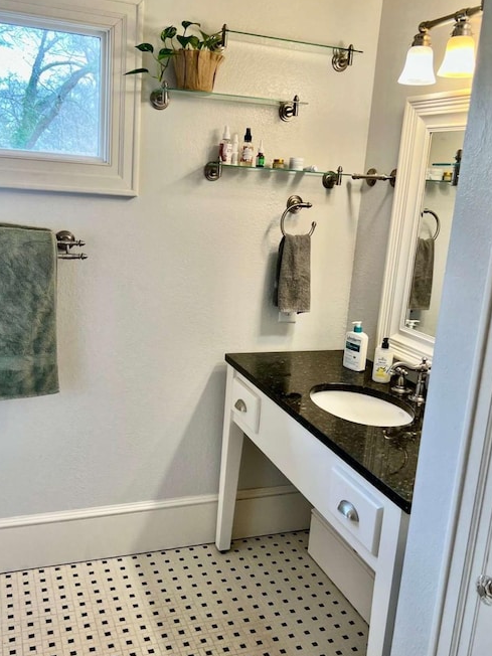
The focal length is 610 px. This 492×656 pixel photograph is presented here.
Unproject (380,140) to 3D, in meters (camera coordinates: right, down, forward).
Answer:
(0.49, -0.68, 2.25)

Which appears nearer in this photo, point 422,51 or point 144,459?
point 422,51

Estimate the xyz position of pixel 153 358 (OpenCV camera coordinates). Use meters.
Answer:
(-0.34, 0.11, 2.26)

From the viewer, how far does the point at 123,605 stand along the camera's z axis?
2116mm

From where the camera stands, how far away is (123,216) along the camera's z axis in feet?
6.85

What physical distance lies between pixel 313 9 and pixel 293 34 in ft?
0.38

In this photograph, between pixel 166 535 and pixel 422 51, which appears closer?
pixel 422 51

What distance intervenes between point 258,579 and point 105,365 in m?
0.99

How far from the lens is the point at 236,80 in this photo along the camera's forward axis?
6.95 feet

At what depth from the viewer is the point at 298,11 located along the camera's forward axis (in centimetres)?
215

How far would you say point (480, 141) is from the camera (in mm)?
1023

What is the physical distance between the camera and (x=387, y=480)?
1.36m

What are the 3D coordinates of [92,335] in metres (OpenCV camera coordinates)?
(-0.54, 0.03, 2.16)

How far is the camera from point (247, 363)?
87.0 inches

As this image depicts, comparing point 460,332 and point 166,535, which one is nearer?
point 460,332

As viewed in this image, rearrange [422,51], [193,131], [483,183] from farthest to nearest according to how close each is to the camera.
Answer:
[193,131] > [422,51] > [483,183]

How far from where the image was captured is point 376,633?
139cm

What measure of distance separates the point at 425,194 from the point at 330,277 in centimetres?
52

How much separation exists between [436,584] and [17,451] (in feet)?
5.05

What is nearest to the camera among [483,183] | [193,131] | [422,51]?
[483,183]

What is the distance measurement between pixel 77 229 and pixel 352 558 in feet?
4.92

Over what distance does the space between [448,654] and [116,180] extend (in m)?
1.63

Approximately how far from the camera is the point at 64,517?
226cm
